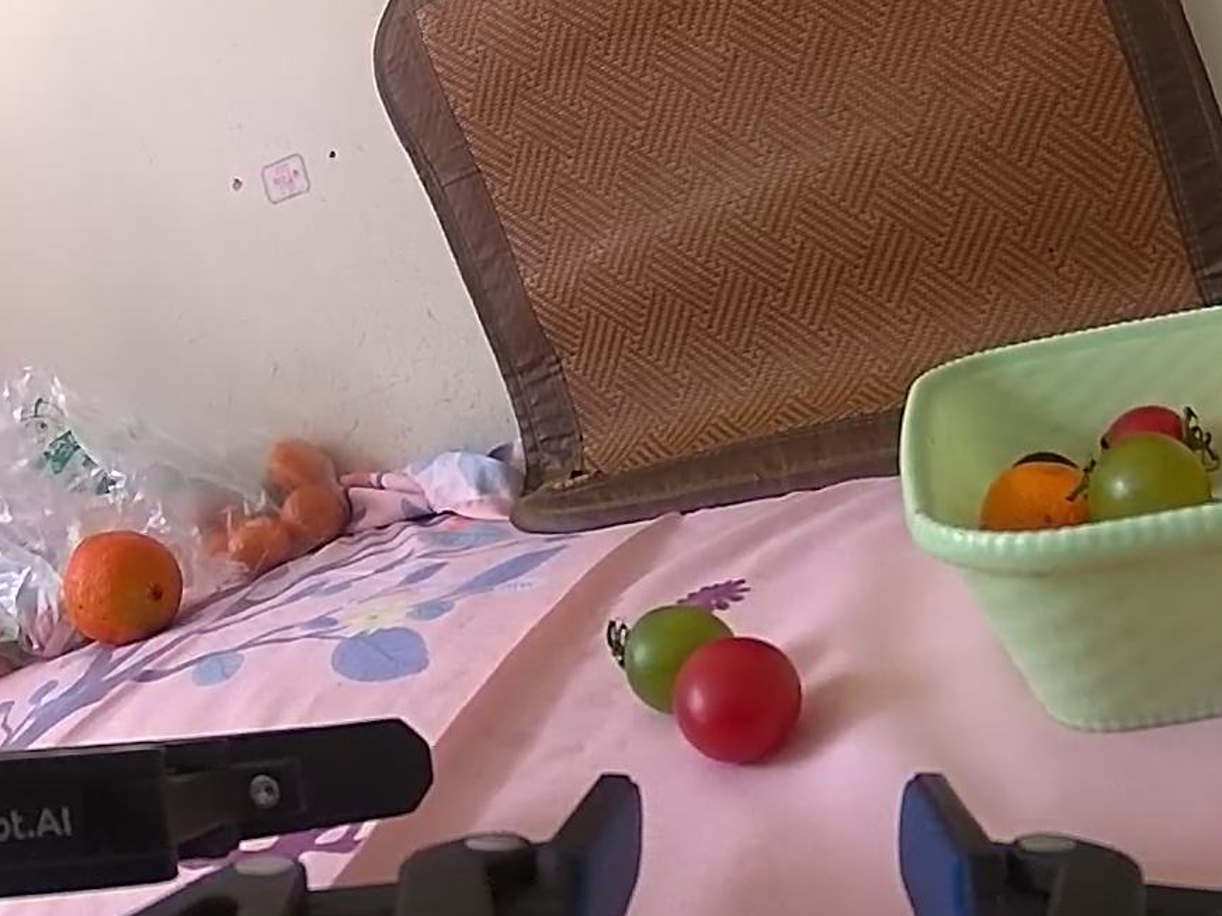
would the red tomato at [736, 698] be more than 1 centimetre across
yep
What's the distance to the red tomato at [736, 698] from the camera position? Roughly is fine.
about 23 centimetres
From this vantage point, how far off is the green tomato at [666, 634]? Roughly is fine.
about 27 centimetres
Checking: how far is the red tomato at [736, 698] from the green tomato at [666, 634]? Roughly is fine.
about 4 centimetres
